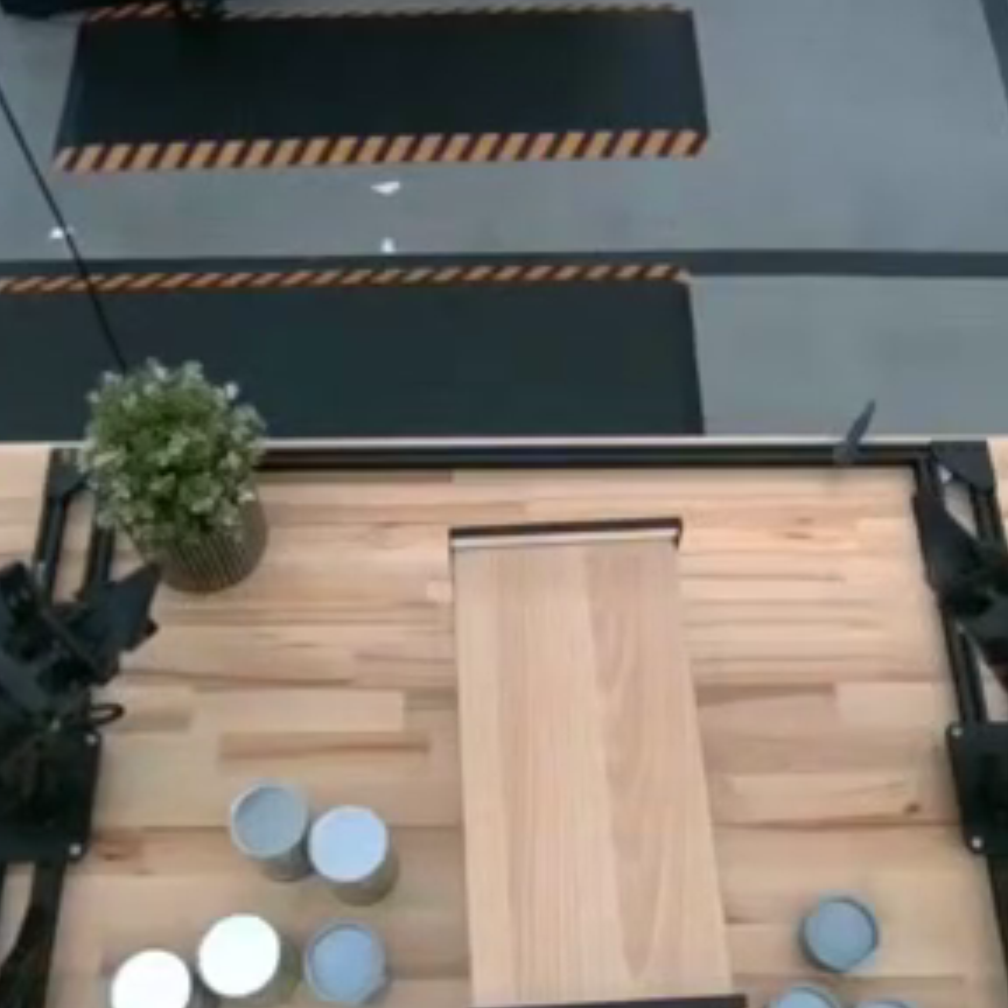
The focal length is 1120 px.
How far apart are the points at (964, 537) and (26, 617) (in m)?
0.690
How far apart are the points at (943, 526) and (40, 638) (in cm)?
65.4
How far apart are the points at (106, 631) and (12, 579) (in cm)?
9.1
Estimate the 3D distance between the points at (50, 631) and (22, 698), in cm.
6.3
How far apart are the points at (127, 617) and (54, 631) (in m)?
0.049
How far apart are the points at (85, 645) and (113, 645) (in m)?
0.019
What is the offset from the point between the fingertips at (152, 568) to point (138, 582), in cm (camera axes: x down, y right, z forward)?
1.0, -0.7, -0.8
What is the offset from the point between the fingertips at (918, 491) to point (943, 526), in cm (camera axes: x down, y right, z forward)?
2.7, 1.4, -1.1
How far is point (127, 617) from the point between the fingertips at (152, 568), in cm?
3.9
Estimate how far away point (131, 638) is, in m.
0.825
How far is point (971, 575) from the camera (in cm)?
80.4
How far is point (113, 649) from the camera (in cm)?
79.3
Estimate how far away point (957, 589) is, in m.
0.810
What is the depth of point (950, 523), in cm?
82.0
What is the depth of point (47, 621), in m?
0.774
